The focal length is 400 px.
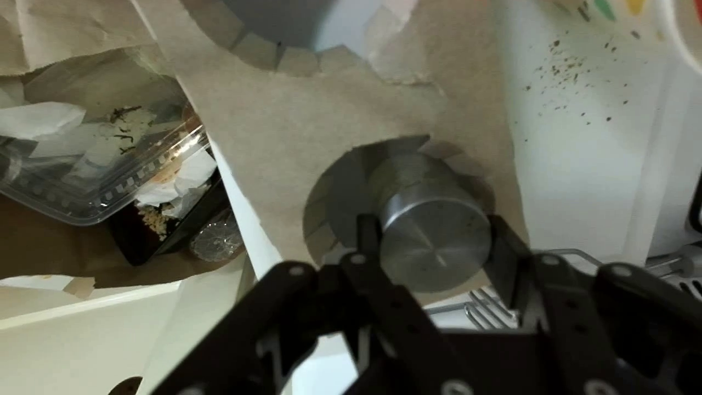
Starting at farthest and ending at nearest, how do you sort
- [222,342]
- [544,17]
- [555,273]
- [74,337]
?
[74,337], [544,17], [555,273], [222,342]

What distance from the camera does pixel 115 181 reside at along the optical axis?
46.8 cm

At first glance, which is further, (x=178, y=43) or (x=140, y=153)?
(x=140, y=153)

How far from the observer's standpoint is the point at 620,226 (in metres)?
0.286

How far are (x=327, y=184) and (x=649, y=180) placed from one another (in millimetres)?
232

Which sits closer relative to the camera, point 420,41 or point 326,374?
point 420,41

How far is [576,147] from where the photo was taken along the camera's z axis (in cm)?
25.1

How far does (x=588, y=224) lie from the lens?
28.2cm

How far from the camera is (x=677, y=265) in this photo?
322 mm

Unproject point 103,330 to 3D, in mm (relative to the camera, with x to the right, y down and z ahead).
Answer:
(-460, 242, 740)

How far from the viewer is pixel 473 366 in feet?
0.279

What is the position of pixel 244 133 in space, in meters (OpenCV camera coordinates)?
(-0.040, -0.024, 0.147)

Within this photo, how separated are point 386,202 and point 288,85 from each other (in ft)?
0.187

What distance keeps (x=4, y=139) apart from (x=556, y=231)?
1.629 ft

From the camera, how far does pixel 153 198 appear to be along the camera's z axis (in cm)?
46.5

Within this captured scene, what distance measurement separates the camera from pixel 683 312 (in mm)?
99

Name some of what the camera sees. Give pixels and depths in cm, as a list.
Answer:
- flat metal lid (436, 247): 15.3 cm
- paper bag (55, 247): 43.4 cm
- brown cardboard holder (275, 121): 14.6 cm

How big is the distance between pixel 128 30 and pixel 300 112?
0.275 meters
